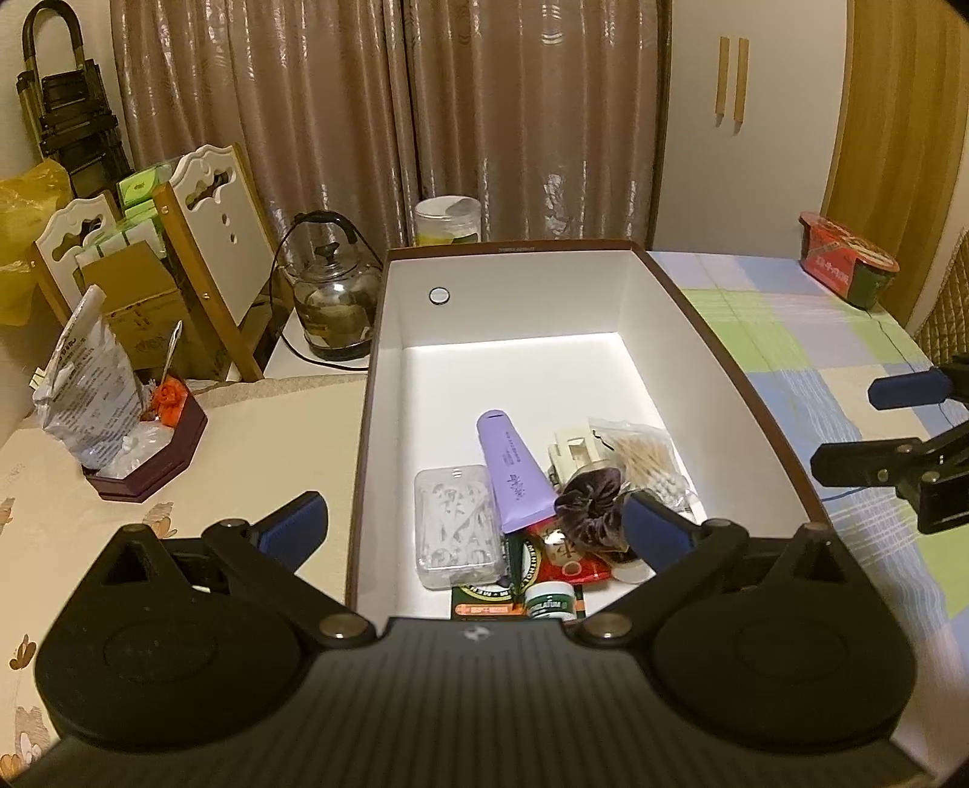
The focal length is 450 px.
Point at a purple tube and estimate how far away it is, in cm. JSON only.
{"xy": [522, 491], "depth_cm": 31.0}
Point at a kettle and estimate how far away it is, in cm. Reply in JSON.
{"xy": [338, 288], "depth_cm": 93.7}
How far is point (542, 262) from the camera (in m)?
0.419
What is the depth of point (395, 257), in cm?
40.7
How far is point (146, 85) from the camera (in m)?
1.004
